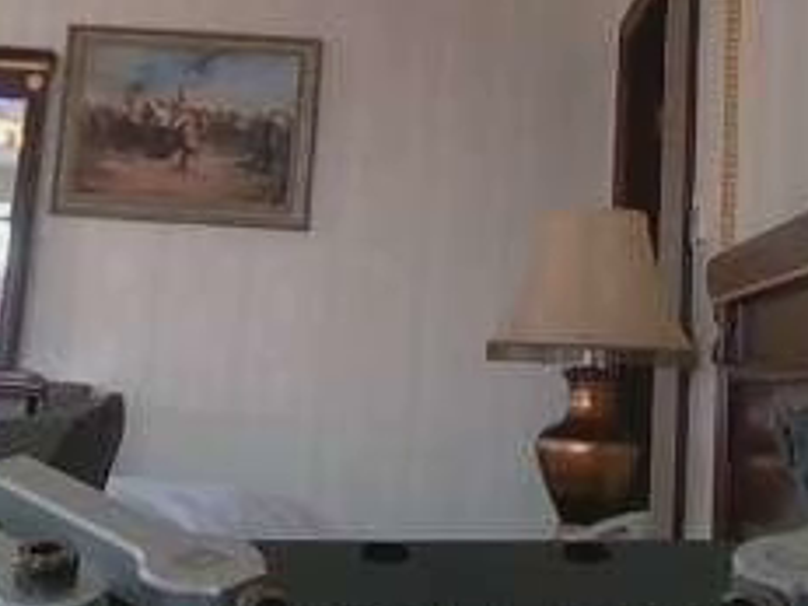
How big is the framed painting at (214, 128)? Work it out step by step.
True span ≈ 77.0 cm
Edges: (65, 119), (313, 135)
Span in the image = √((313 − 65)² + (135 − 119)²) = 249 px
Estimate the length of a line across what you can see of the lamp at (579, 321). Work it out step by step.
True span ≈ 54.9 cm
Edges: (543, 220), (635, 477)
Span in the image = √((635 − 543)² + (477 − 220)²) = 273 px
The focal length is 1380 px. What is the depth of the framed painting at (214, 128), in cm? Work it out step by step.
Distance from the camera = focal length × true span / span in the image = 1380 × 77.0 / 249 = 426.7 cm
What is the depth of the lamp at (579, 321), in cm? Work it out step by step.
Distance from the camera = focal length × true span / span in the image = 1380 × 54.9 / 273 = 277.5 cm
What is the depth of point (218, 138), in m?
4.231
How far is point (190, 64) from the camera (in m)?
4.280
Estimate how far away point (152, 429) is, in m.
4.020
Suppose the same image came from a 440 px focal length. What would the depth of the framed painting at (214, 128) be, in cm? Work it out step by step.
Distance from the camera = focal length × true span / span in the image = 440 × 77.0 / 249 = 136.1 cm
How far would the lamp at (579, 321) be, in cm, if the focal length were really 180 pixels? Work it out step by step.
Distance from the camera = focal length × true span / span in the image = 180 × 54.9 / 273 = 36.2 cm
